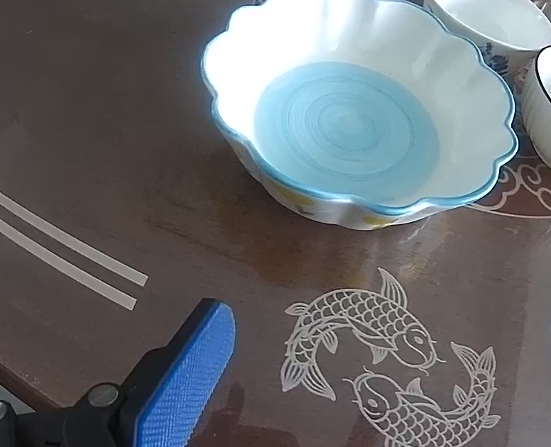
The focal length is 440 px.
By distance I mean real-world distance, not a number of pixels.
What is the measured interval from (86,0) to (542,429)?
44.8cm

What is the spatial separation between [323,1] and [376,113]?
8.5 cm

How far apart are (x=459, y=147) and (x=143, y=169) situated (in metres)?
0.19

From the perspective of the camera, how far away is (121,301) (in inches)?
8.07

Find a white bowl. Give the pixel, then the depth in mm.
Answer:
(488, 20), 306 mm

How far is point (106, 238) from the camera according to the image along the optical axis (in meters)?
0.22

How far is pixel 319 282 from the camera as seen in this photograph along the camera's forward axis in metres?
0.22

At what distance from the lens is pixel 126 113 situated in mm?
261

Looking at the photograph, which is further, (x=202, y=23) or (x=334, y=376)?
(x=202, y=23)

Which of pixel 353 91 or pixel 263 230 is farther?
pixel 353 91

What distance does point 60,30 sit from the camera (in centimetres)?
29.7

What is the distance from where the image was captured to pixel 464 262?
22.8 cm

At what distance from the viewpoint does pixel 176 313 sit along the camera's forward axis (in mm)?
205

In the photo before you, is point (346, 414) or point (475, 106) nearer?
point (346, 414)

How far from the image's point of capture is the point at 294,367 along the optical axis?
0.643 feet

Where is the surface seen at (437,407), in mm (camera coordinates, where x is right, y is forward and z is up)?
(73, 188, -91)

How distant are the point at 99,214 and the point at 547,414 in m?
0.26

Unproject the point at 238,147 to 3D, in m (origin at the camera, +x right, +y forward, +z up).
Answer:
(-0.018, 0.197, 0.034)
